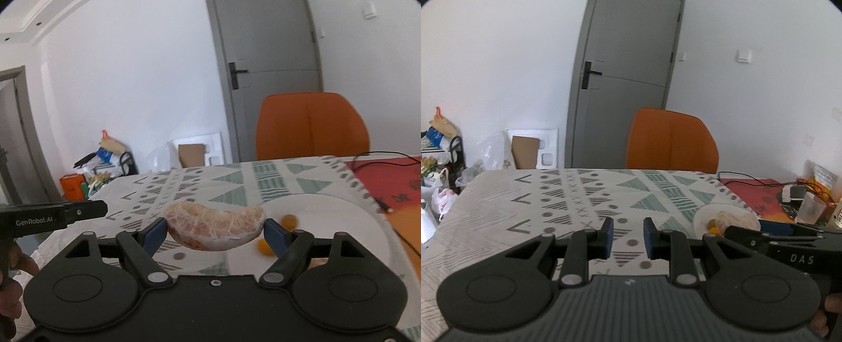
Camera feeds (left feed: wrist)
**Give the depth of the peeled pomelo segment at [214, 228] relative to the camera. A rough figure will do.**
13 centimeters

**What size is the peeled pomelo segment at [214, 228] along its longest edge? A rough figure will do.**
6 centimeters

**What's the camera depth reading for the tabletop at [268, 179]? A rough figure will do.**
41 centimeters

